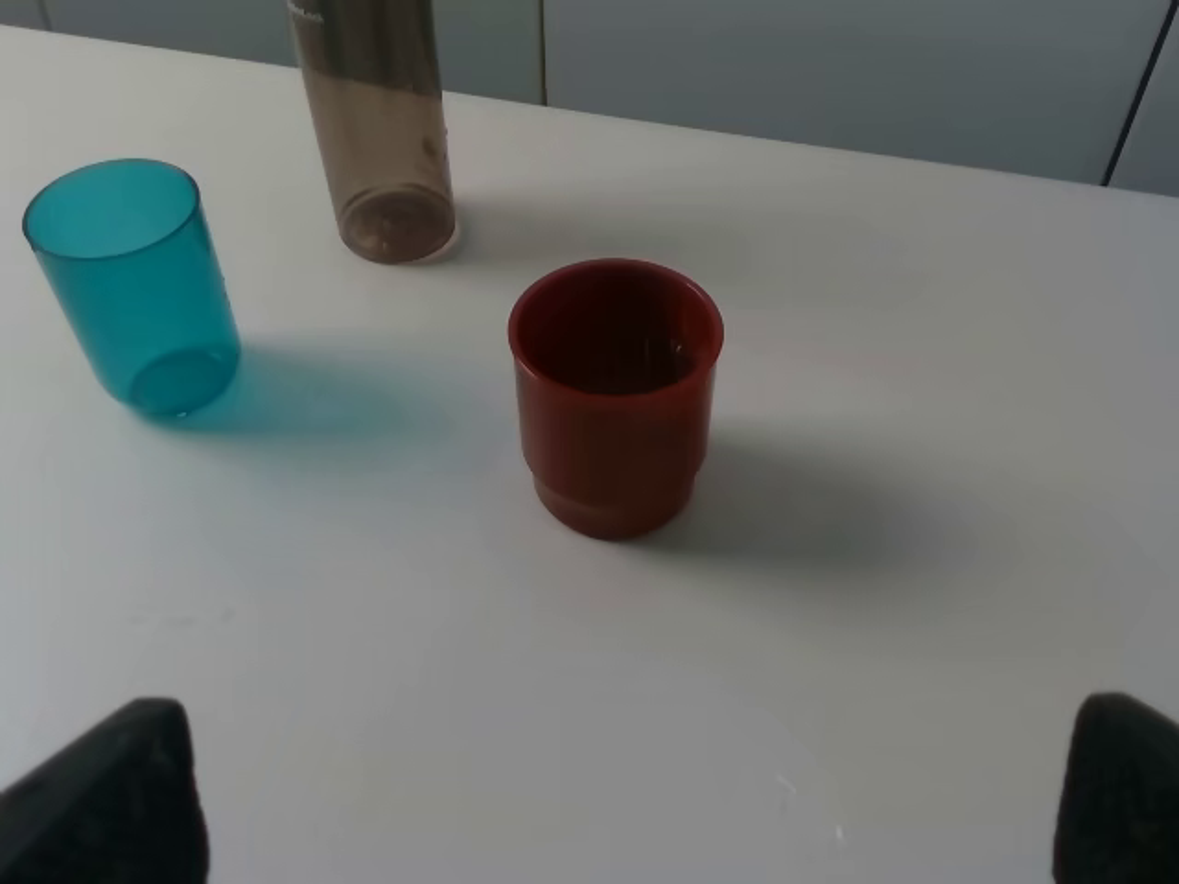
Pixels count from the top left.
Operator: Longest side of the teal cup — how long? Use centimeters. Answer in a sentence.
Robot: The actual length of the teal cup is close to 11.1 centimetres.
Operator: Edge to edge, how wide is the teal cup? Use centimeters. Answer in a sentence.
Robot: For the teal cup, the width is 6.4 centimetres.
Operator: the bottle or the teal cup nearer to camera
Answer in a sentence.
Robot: The bottle and the teal cup differ in depth, and the closer of them is the teal cup.
